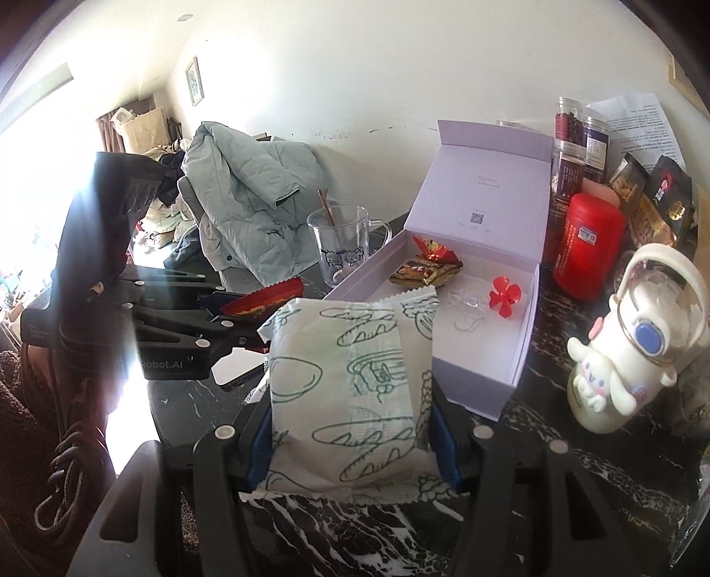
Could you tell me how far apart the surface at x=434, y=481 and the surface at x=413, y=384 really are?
0.04 m
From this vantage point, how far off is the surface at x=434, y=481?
0.08 m
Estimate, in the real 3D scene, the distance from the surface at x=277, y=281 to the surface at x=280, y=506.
0.71 m
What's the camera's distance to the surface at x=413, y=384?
0.09 m
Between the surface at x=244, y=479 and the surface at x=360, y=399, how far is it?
0.04 m
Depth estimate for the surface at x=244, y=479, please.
0.06 m
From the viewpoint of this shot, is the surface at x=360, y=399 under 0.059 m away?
no
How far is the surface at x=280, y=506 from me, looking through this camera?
0.19 m
